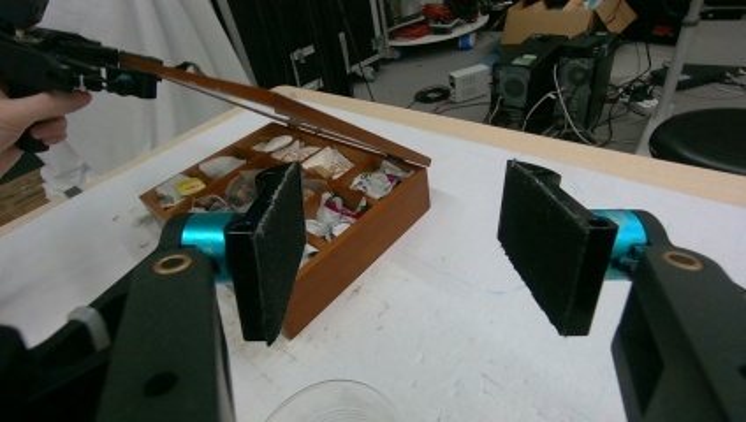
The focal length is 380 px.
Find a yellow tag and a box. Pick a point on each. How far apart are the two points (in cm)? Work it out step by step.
Yellow tag: pixel (192, 185), depth ≈ 42.7 cm
Box: pixel (532, 20), depth ≈ 224.2 cm
Offset across the image ≈ 158.1 cm
Depth offset = 224.2 - 42.7 = 181.5 cm
Total distance = √(offset across the image² + depth offset²) = √(158.1² + 181.5²) = 240.7 cm
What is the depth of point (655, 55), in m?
2.134
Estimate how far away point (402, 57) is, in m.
2.827
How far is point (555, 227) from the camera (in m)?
0.082
